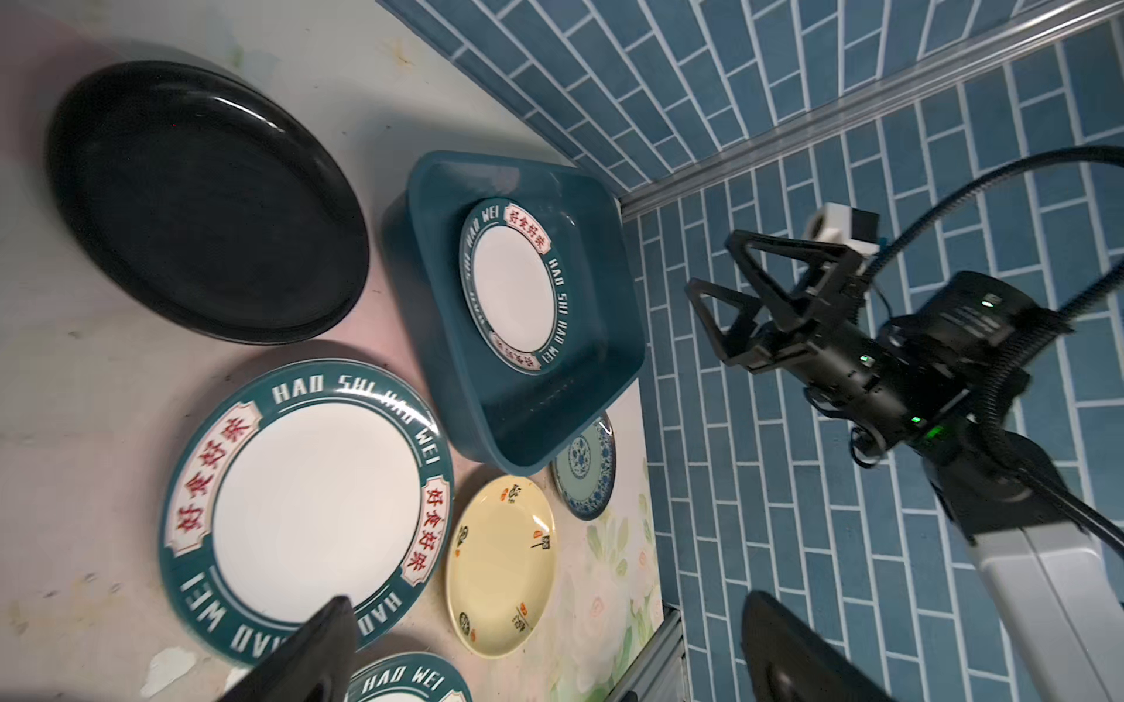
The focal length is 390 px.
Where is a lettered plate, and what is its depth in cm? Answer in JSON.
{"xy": [513, 269], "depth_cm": 42.3}
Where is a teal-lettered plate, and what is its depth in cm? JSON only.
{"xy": [407, 676], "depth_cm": 28.9}
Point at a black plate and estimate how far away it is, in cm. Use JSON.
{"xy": [205, 198], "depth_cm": 22.7}
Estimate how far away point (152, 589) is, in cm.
20.0
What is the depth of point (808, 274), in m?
0.274
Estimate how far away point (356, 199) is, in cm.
28.9
